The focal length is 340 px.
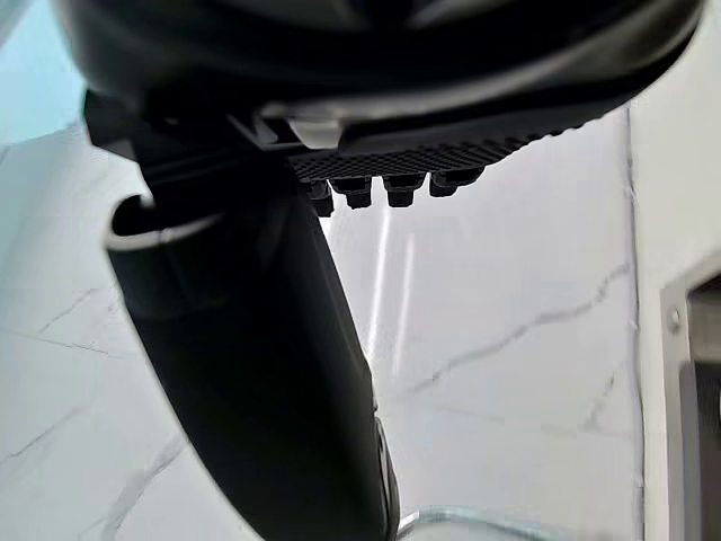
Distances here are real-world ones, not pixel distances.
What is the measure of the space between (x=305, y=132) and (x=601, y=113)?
4.8 centimetres

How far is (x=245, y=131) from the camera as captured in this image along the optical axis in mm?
45

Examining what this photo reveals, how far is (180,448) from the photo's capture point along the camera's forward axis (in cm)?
60.7

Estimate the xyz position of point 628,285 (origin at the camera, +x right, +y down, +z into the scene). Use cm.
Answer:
(38.5, 1.4, 49.9)

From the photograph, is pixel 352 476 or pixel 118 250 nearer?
pixel 118 250

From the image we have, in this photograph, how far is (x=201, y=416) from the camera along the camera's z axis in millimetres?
47

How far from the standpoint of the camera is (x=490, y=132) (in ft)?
0.166

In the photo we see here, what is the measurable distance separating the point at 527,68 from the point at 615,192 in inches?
25.12

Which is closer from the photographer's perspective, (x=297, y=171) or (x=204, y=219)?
(x=204, y=219)

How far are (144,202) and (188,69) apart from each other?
0.017 metres

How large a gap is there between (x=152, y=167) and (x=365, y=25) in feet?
0.105

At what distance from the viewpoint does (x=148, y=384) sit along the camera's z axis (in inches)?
26.45

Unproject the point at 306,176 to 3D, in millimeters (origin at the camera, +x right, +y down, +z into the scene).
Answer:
(-12, -19, 65)

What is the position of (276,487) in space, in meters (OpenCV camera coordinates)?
(-0.015, 0.035, 0.056)

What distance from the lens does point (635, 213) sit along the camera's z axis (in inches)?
20.51

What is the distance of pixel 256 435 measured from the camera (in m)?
0.050

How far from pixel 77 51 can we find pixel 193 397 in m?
0.045

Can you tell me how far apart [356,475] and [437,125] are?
2.34 inches

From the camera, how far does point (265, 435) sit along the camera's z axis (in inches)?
1.99

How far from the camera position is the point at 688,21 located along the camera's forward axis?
0.048 meters
